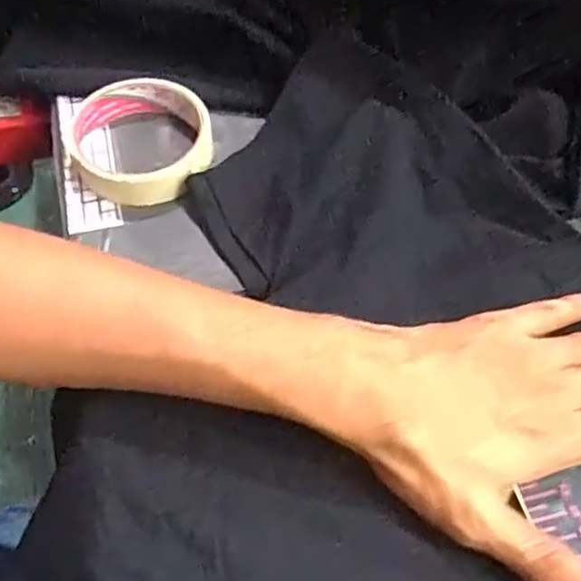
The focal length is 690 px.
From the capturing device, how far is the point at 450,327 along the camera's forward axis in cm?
34.3

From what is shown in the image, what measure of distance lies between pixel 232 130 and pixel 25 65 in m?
0.17

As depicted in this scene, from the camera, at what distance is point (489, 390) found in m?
0.32

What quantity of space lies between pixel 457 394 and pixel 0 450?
1.17 m

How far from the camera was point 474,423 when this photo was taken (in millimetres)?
307

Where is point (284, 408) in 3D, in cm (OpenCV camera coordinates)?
(-0.3, 5.2, 30.7)

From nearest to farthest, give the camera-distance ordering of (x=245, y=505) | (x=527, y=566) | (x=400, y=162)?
(x=527, y=566)
(x=245, y=505)
(x=400, y=162)

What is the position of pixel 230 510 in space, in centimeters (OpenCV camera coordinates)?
(-2.8, 10.2, 32.5)

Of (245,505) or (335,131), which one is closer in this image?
(245,505)

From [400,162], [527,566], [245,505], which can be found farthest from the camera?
[400,162]

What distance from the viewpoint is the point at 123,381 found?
0.33 m

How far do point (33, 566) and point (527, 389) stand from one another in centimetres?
24.4

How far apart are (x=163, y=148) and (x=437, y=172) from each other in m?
0.18

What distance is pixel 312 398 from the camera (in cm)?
30.3

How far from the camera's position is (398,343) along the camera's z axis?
316 mm

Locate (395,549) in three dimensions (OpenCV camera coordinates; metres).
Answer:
(0.047, 0.116, 0.317)

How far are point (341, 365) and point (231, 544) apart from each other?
9.7cm

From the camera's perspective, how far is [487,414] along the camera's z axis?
1.015ft

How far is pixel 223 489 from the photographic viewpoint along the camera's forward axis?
1.082 ft

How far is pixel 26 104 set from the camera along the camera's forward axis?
0.50 m

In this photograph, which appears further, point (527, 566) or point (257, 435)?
point (257, 435)

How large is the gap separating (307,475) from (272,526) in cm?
2.8
